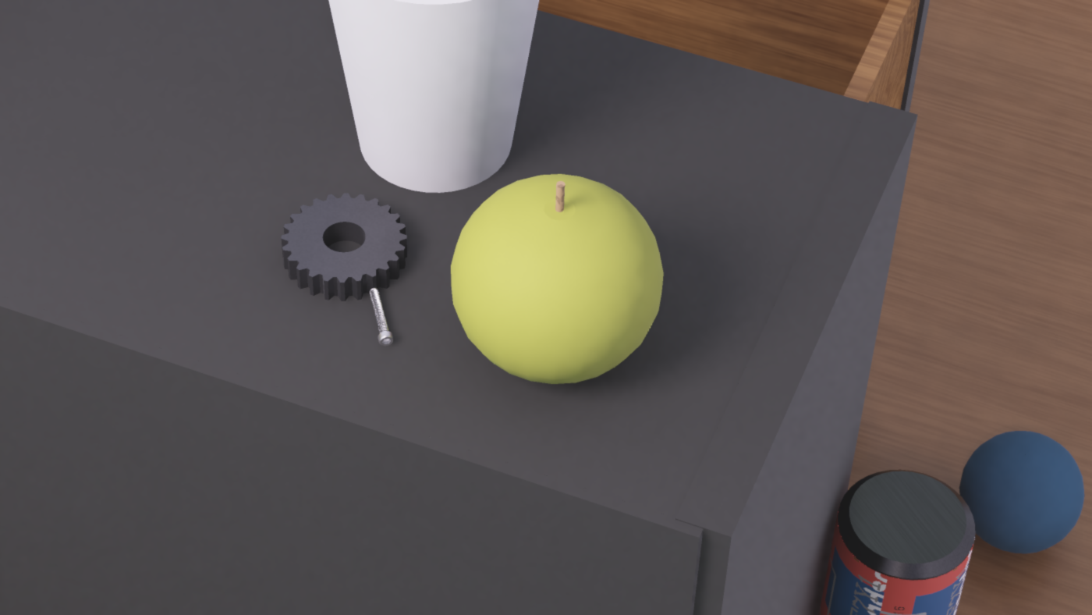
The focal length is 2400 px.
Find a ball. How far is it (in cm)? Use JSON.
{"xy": [1022, 492], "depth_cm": 104.3}
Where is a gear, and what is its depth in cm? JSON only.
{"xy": [349, 266], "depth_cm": 74.9}
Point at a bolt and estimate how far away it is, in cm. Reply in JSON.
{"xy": [381, 318], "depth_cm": 74.1}
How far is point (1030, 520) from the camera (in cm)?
104.4
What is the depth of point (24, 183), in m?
0.782
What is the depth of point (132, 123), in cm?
80.3
